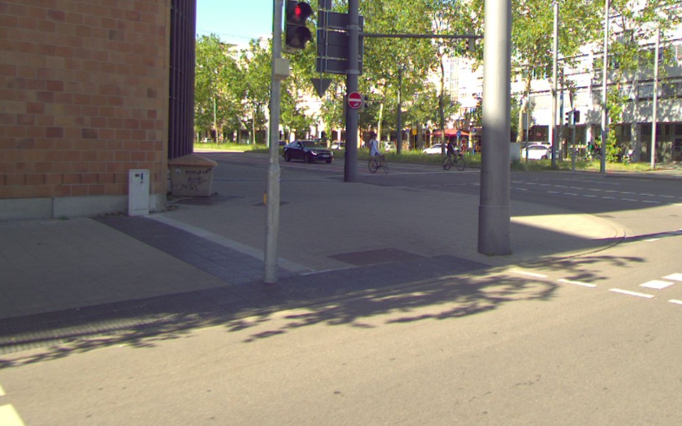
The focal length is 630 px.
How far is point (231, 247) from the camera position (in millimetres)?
9175

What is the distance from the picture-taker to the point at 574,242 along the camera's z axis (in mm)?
10235

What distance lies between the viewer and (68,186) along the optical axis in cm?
1162

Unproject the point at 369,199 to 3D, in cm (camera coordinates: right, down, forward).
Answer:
(76, -36, 1637)

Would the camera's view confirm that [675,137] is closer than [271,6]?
No

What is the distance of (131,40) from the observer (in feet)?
39.3

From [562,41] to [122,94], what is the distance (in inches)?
1465

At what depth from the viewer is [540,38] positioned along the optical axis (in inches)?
1931

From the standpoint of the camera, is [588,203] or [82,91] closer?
[82,91]

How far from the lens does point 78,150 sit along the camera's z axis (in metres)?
11.7

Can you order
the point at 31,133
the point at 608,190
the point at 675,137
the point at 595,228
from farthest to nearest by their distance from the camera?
the point at 675,137
the point at 608,190
the point at 595,228
the point at 31,133

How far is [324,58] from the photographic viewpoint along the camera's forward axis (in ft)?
77.4

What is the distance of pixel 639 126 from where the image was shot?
189 feet

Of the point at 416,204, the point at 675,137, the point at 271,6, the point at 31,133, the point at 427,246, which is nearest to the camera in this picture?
the point at 271,6

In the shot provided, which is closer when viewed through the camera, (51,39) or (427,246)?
(427,246)

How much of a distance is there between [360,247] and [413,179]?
15942mm

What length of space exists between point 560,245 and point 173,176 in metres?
9.38

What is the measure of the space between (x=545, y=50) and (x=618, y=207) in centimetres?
3285

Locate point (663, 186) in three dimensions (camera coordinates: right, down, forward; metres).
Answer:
(11.99, -0.93, 22.84)

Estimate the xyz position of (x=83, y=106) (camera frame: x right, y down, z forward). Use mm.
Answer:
(-4674, -1882, 11616)

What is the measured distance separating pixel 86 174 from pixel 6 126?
5.00ft

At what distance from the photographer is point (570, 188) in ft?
70.7

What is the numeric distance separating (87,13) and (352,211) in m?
6.26
